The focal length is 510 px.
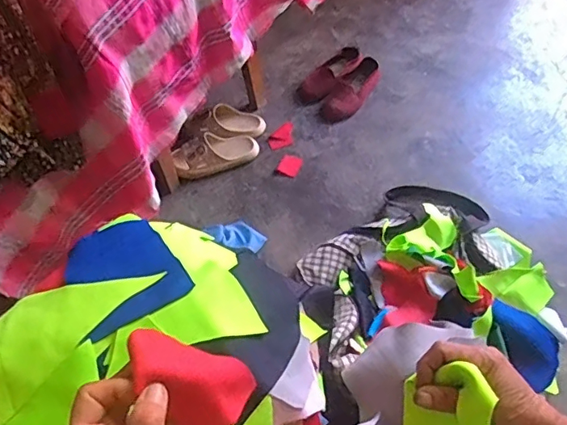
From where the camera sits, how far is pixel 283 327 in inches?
20.00

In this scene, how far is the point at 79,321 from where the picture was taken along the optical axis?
0.486m

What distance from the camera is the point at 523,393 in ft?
1.412

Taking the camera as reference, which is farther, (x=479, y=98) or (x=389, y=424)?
(x=479, y=98)

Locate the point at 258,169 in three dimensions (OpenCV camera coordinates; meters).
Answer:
(-0.061, -0.106, 1.263)

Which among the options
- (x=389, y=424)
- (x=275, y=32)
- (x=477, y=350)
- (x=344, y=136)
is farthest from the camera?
(x=275, y=32)

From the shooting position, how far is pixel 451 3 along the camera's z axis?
1656 mm

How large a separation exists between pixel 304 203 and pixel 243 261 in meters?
0.658

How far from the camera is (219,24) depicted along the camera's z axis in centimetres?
92.0

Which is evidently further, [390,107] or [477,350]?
[390,107]

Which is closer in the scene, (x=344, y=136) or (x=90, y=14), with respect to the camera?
(x=90, y=14)

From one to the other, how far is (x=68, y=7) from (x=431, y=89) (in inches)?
39.26

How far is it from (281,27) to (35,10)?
935 mm

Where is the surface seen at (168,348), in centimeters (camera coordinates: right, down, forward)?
(-8.1, 9.6, 36.2)

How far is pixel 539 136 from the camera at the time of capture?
4.219 feet

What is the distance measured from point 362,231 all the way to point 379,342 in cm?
53.9

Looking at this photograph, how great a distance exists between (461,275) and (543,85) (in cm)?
79.8

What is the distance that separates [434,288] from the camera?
92.6 centimetres

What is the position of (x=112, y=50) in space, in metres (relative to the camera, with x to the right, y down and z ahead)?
(-0.260, -0.247, 0.783)

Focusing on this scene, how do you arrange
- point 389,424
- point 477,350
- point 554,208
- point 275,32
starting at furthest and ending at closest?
point 275,32 → point 554,208 → point 389,424 → point 477,350

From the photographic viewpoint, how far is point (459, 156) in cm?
128.4

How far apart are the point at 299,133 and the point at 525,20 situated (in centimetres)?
85.6

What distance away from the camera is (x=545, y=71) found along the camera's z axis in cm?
144.9
